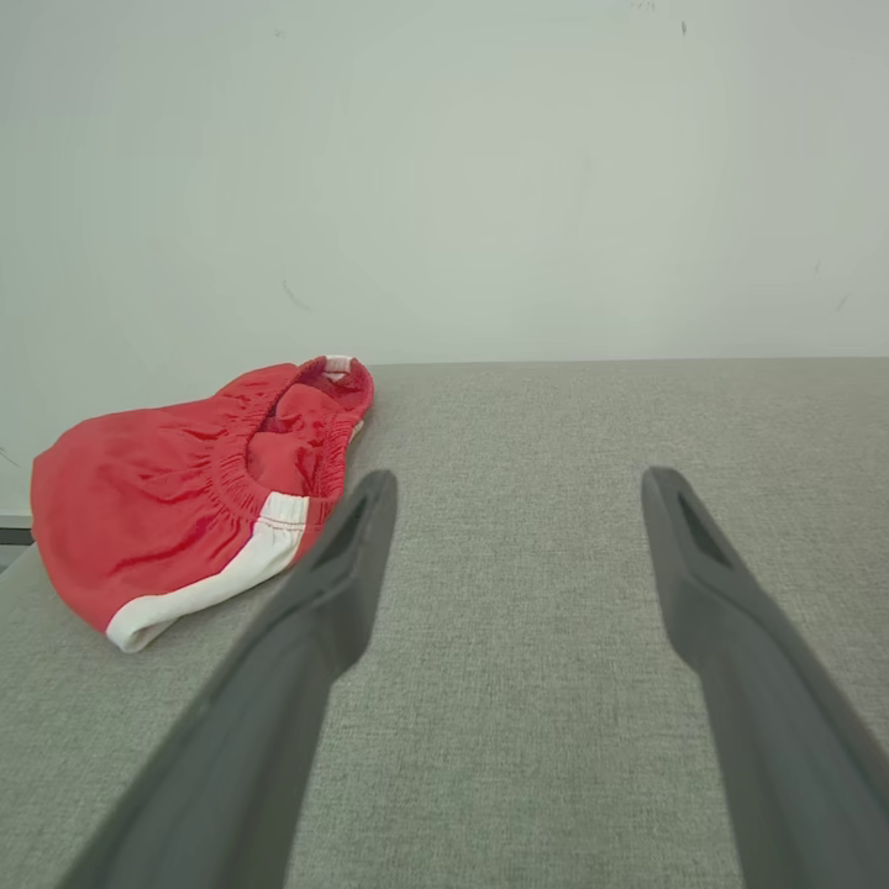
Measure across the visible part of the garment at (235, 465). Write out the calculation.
True span: about 21.7 cm
Edge pixels: (46, 571), (372, 390)
Span in pixels = sqrt((372 - 46)^2 + (571 - 390)^2) = 373 px
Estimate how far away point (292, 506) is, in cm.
29.0
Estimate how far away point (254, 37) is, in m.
0.540
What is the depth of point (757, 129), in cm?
55.0
